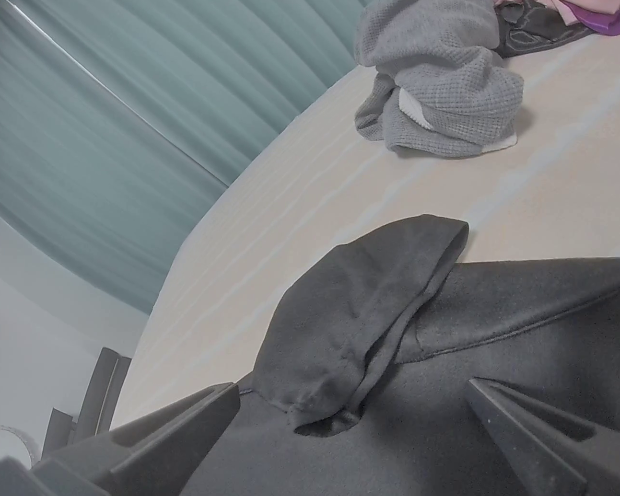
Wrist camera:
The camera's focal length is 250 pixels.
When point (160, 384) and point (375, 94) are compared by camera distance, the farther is point (160, 384).
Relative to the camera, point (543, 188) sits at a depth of 9.5 centimetres.
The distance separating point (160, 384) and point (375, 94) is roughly 53.8 centimetres.
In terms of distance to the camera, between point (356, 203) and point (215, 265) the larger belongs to point (215, 265).
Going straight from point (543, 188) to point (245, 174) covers 98.1 centimetres.
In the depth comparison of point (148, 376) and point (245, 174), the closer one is point (148, 376).
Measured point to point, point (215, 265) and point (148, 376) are 28.9 centimetres apart.
